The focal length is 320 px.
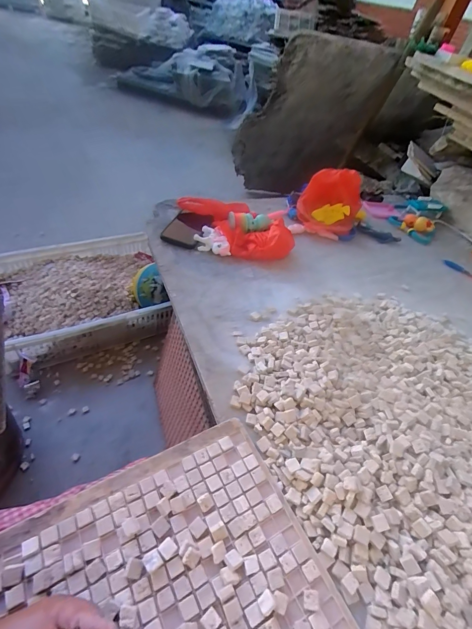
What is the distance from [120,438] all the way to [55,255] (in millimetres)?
663

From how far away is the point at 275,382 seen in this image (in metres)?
0.494

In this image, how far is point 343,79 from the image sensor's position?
112.5 cm

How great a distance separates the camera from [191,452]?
41.7 centimetres

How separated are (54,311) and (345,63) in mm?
1216

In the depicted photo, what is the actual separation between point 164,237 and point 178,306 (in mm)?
197

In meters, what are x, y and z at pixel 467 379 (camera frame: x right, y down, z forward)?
(0.390, 0.110, 0.545)

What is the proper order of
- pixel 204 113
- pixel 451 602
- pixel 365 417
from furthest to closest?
1. pixel 204 113
2. pixel 365 417
3. pixel 451 602

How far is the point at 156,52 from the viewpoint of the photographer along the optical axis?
1.909 m

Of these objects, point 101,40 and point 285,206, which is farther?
point 101,40

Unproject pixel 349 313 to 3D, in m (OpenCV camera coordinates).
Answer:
(0.222, -0.001, 0.632)

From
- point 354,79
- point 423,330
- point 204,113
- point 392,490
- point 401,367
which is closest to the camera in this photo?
point 392,490

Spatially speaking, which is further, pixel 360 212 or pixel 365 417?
pixel 360 212

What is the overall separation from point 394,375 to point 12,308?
1.060 m

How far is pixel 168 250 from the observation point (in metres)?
0.701

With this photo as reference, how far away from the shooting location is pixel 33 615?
0.252m

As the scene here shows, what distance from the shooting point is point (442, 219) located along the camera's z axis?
3.465 feet

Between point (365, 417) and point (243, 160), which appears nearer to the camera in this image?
point (365, 417)

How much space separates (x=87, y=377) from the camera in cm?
100.9

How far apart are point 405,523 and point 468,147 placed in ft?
3.620

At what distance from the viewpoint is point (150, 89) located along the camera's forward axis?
2.062 metres

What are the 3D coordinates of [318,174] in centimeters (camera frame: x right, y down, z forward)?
(21.1, -35.7, 82.5)

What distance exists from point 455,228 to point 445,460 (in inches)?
35.73
